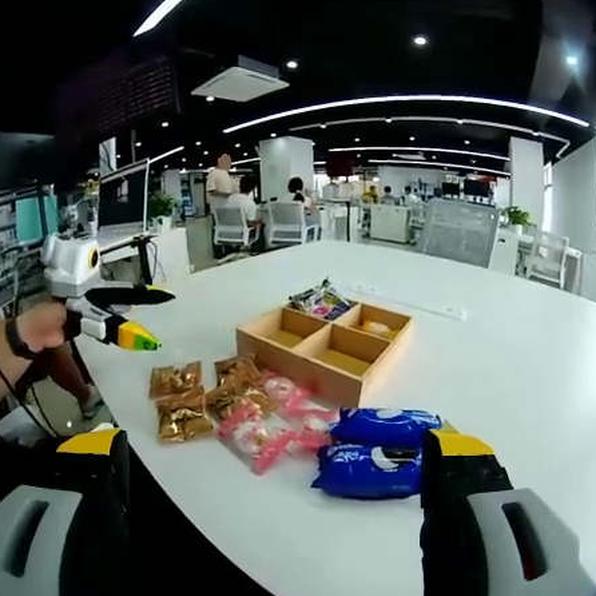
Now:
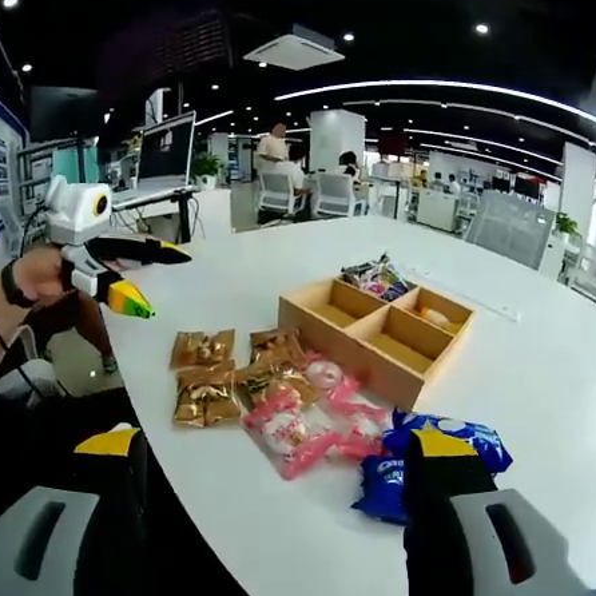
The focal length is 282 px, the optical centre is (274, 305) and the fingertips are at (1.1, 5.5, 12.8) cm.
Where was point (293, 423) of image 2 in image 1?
[255, 427]
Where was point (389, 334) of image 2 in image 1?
[334, 348]
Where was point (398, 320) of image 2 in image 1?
[341, 335]
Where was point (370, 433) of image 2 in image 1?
[320, 428]
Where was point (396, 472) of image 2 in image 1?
[341, 453]
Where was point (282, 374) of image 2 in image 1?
[243, 392]
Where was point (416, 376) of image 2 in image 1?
[355, 378]
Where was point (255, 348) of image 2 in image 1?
[220, 374]
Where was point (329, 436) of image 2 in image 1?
[286, 434]
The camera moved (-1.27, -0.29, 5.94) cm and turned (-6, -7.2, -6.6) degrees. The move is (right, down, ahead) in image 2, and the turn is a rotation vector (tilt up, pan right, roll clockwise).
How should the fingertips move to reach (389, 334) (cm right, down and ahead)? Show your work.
Match in image 1: (334, 348)
Lens distortion: too large to triangulate
Estimated depth ≈ 34.6 cm
Right of the camera ≈ 15.0 cm
Down from the camera ≈ 3.8 cm
From the fingertips = (right, down, depth) − fingertips = (15.0, 3.8, 34.6) − (1.1, 5.5, 12.8) = (13.9, -1.7, 21.8) cm
Would closing now pinch that exact spot? no
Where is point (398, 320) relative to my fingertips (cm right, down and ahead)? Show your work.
Match in image 1: (341, 335)
Lens distortion: too large to triangulate
Estimated depth ≈ 33.2 cm
Right of the camera ≈ 15.7 cm
Down from the camera ≈ 1.8 cm
From the fingertips = (right, down, depth) − fingertips = (15.7, 1.8, 33.2) − (1.1, 5.5, 12.8) = (14.6, -3.7, 20.4) cm
Would closing now pinch that exact spot? no
